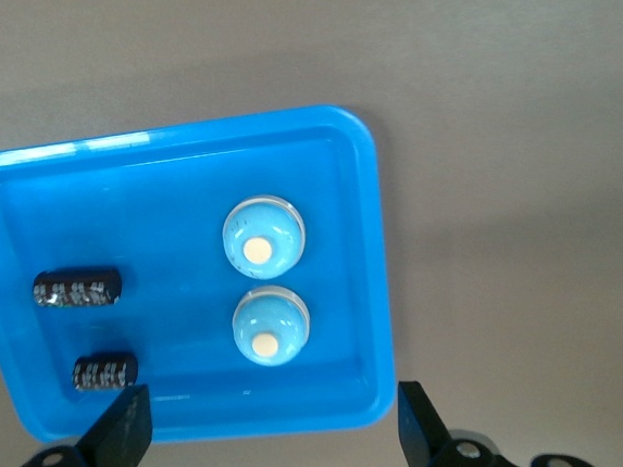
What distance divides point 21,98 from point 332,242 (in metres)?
0.27

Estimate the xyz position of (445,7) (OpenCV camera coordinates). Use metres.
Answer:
(0.093, -0.158, 0.295)

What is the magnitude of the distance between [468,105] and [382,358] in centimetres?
20.4

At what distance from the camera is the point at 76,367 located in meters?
0.36

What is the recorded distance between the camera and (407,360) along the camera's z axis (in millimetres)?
369

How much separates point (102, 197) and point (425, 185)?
0.26 meters

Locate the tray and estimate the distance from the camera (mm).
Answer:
[169, 160], 325 mm

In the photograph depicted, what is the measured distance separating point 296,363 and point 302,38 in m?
0.27

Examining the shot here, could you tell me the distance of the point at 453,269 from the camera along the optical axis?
34.5 centimetres

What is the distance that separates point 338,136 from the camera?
0.30 metres

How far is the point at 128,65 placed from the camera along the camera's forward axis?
31.1 centimetres

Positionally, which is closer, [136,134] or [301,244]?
[136,134]

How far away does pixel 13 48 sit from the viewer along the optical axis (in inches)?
12.19

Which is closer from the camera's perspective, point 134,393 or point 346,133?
point 134,393

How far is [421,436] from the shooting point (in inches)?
4.64

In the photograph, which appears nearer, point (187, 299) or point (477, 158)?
point (477, 158)

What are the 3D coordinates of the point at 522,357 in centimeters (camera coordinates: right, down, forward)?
(18.2, 10.8, 36.5)

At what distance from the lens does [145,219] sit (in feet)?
1.12
